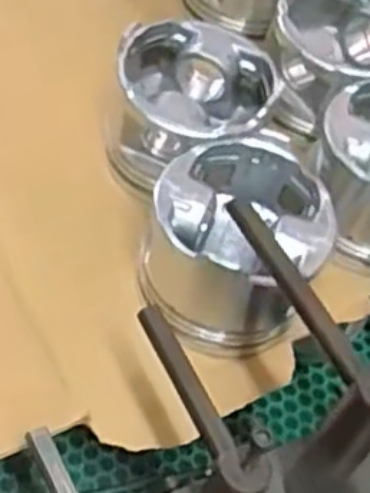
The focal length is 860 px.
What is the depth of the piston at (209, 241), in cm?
50.2
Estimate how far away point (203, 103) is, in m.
0.522
